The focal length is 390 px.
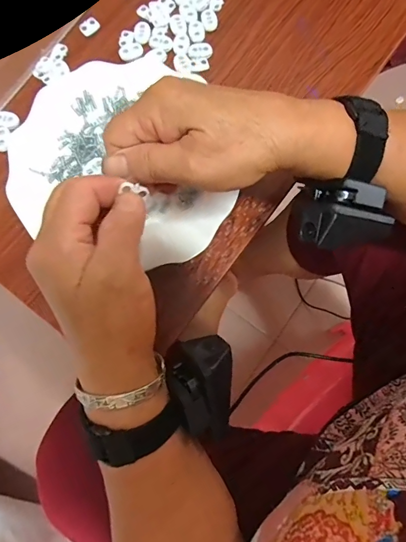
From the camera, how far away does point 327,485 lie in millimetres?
233

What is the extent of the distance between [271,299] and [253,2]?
0.580 metres

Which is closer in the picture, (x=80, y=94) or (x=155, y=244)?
(x=155, y=244)

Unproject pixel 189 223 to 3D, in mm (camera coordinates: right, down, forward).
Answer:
(-11, -37, 303)

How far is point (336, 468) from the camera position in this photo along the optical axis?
0.245 meters

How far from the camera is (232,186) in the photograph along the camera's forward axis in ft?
0.746

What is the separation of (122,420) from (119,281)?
0.268 feet

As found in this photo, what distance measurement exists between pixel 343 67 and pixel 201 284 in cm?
24.1

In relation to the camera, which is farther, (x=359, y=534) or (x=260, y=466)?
(x=260, y=466)

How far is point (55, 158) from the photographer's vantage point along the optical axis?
32.1 centimetres

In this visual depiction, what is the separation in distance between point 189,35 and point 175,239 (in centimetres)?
20.5

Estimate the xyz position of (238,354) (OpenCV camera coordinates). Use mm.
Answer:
(76, 178, 818)

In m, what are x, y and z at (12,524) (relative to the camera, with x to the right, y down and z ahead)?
(-0.282, 0.374, 0.571)

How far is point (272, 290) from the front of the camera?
33.32 inches

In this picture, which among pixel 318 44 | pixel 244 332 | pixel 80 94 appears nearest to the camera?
pixel 80 94

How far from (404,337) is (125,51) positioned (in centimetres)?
38.9

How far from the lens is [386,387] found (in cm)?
32.5

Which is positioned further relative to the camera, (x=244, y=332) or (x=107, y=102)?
(x=244, y=332)

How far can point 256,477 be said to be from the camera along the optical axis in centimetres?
38.2

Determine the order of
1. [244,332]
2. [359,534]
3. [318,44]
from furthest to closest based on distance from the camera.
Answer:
1. [244,332]
2. [318,44]
3. [359,534]

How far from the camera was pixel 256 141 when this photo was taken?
8.43 inches

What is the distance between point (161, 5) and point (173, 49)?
5.2 cm

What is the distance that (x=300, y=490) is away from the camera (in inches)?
10.26
